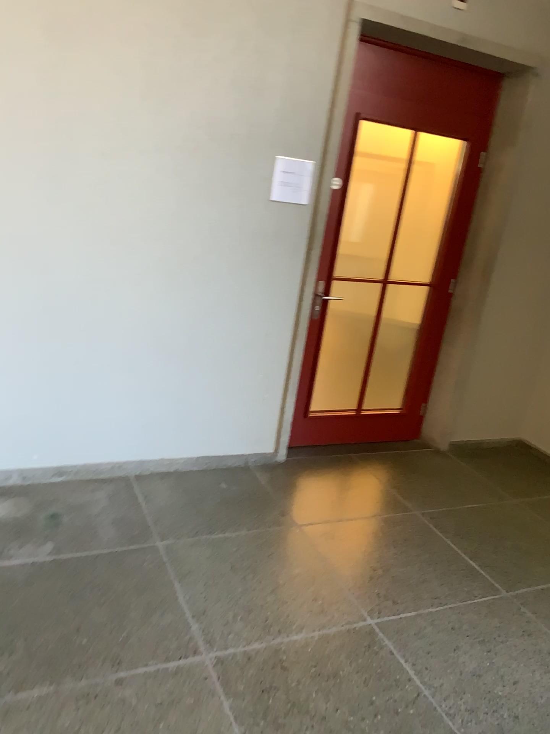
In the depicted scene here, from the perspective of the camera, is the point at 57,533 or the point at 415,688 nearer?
the point at 415,688

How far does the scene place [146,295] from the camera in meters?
3.01

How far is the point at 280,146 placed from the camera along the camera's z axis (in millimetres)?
3043

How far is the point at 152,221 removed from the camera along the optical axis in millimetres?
2900

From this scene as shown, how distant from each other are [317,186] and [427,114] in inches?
34.5

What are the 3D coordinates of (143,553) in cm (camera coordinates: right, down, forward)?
(-56, 84, 262)

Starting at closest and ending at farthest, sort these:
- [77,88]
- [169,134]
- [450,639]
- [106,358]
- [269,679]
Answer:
[269,679]
[450,639]
[77,88]
[169,134]
[106,358]

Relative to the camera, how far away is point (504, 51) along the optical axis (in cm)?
334

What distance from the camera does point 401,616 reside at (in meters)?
2.46

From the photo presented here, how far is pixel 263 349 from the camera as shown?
339 centimetres

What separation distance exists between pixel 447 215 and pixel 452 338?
0.78 m

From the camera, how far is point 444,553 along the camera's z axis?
116 inches

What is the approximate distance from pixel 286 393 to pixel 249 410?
9.4 inches

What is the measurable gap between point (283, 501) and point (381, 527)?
518mm

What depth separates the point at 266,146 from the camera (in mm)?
3012

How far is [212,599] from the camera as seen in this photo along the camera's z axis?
240 centimetres

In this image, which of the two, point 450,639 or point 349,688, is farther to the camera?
point 450,639

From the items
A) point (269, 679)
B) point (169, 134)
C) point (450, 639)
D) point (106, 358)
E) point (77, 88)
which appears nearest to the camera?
point (269, 679)

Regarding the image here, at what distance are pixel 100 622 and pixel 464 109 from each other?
330cm

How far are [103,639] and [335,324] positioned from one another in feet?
7.25

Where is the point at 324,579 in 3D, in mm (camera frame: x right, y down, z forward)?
(214, 949, 2623)

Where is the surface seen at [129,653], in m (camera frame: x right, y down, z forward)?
(-0.50, 1.01, 2.08)

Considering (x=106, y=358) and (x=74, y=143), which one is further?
(x=106, y=358)
